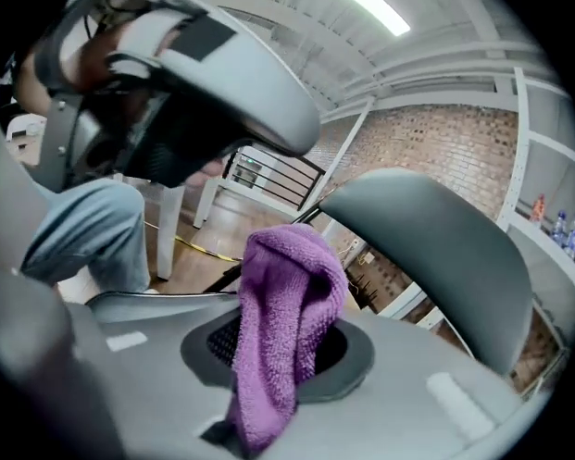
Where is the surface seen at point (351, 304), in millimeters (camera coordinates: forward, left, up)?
(622, -320, -369)

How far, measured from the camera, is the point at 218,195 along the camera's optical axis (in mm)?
1639

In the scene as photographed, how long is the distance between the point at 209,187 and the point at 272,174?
165.9 centimetres

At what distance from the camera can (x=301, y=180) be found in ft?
8.040

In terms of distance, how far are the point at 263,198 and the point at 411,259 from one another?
233.6 cm

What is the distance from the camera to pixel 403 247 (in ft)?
0.557

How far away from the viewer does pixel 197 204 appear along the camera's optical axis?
3.963 feet

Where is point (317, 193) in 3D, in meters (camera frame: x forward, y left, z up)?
(2.313, -0.504, 0.612)

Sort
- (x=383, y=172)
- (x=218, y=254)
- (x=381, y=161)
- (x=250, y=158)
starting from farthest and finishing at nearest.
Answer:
(x=250, y=158) > (x=381, y=161) > (x=218, y=254) > (x=383, y=172)

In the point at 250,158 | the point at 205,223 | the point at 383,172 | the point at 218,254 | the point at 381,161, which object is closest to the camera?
the point at 383,172

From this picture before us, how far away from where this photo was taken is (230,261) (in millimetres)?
847

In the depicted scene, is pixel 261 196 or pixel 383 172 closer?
pixel 383 172

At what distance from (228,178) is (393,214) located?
7.241ft

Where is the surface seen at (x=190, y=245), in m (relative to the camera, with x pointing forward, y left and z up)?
(0.758, 0.601, -0.099)

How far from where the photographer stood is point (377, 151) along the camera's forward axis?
5.085ft

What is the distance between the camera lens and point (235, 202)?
5.701 feet

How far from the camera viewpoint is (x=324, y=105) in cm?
283.1

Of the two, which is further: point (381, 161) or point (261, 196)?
point (261, 196)

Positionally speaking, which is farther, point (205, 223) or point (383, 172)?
point (205, 223)

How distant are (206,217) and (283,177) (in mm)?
1636

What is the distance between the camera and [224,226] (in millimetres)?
1150

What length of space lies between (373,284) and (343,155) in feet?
6.514

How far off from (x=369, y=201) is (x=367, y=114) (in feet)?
8.613
